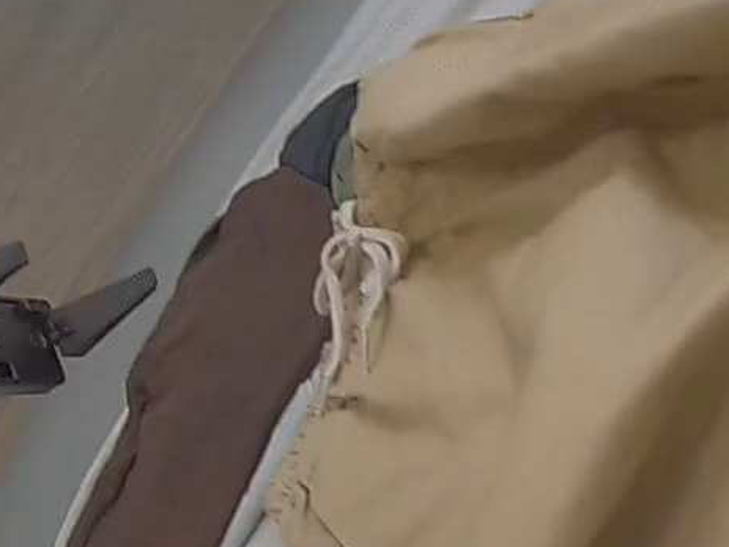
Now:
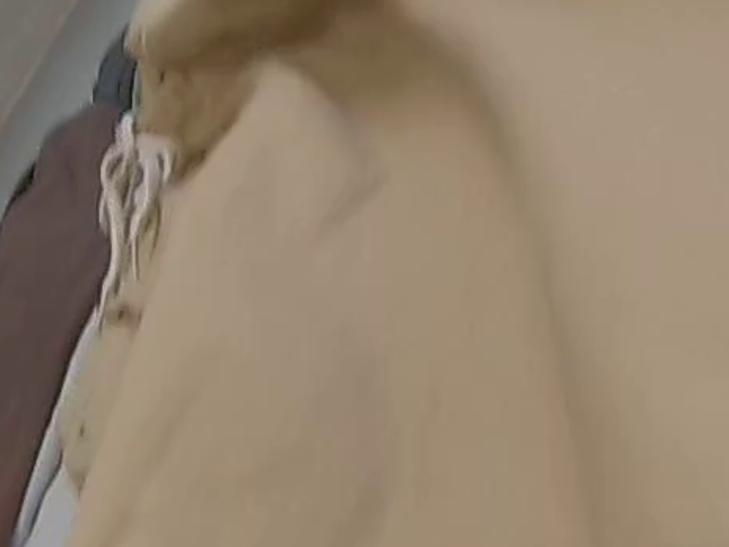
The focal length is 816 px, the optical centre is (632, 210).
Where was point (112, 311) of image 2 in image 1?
[337, 395]
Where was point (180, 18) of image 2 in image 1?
[436, 126]
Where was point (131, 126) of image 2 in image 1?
[351, 215]
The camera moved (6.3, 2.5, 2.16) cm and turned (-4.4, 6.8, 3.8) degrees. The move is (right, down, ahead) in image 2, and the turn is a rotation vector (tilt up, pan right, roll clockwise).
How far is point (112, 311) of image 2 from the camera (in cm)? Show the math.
Match in image 1: (337, 395)
Lens distortion: too large to triangulate
Depth by eye ≈ 34.3 cm
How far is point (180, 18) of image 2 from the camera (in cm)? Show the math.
Match in image 1: (436, 126)
Lens distortion: too large to triangulate
Depth by eye ≈ 31.1 cm
